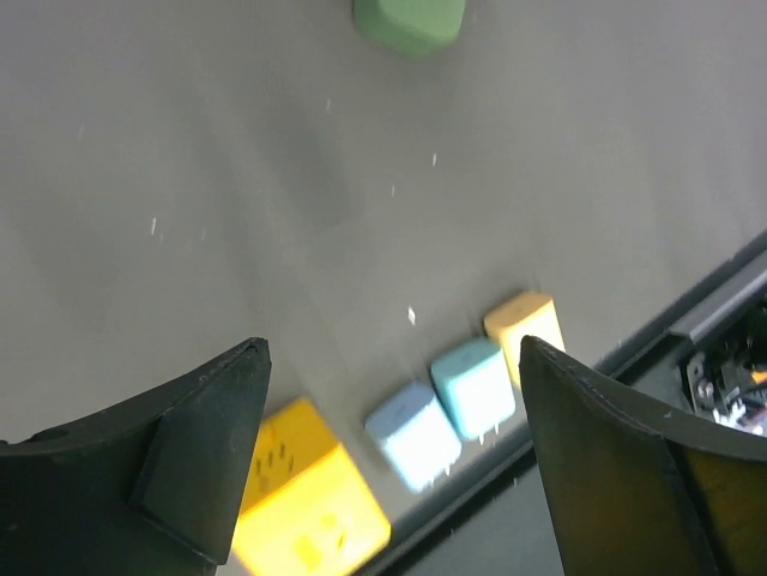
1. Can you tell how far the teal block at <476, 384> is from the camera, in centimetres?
Approx. 27.3 centimeters
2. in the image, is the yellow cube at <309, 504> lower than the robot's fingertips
Yes
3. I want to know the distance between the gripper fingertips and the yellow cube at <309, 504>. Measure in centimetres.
Approx. 9.7 centimeters
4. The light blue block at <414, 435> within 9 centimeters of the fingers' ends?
No
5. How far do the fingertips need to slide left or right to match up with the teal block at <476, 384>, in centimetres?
4.9 centimeters to the right
